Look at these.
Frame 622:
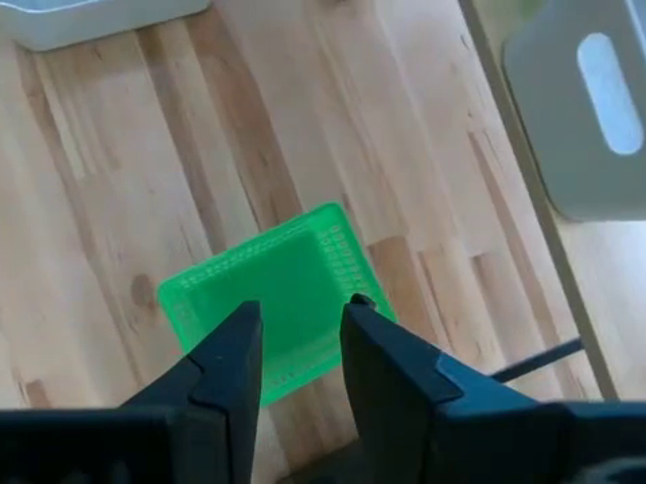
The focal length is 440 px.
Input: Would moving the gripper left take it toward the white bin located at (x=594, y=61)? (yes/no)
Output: no
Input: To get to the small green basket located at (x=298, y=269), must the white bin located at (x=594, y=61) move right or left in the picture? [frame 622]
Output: left
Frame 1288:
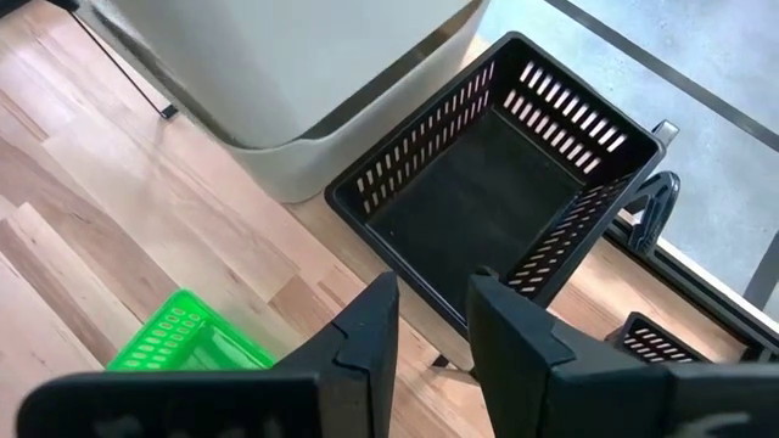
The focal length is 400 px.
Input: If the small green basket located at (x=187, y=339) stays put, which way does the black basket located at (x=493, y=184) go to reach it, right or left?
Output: left
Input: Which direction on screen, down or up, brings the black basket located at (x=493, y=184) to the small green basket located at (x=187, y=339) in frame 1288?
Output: down
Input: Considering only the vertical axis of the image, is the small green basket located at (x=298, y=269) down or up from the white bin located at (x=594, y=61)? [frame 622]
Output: down
